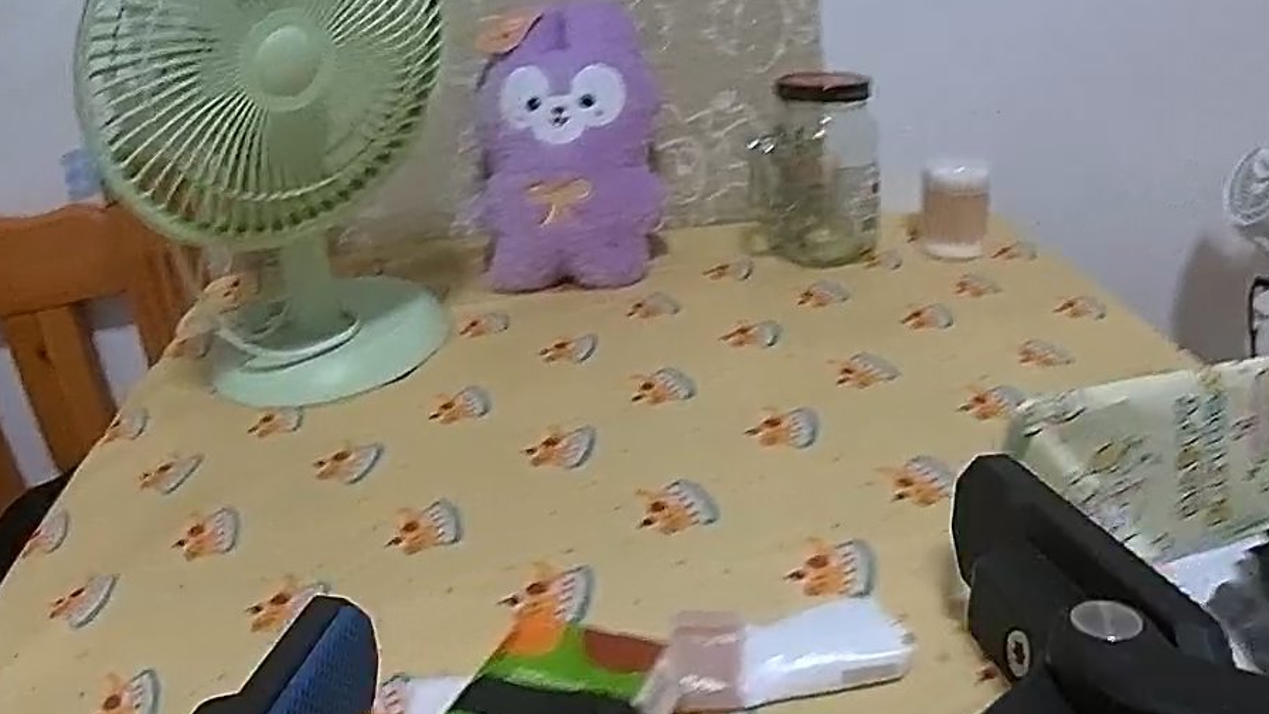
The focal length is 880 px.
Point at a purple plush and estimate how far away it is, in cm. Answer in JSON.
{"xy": [565, 143], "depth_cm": 61.0}
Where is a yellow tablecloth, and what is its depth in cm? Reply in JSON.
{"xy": [557, 451], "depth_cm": 45.0}
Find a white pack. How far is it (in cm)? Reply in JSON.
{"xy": [826, 648], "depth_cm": 29.7}
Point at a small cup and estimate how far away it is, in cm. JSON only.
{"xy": [955, 207], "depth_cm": 66.5}
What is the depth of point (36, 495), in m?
0.720
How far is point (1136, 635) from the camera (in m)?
0.070
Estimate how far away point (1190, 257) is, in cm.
87.7
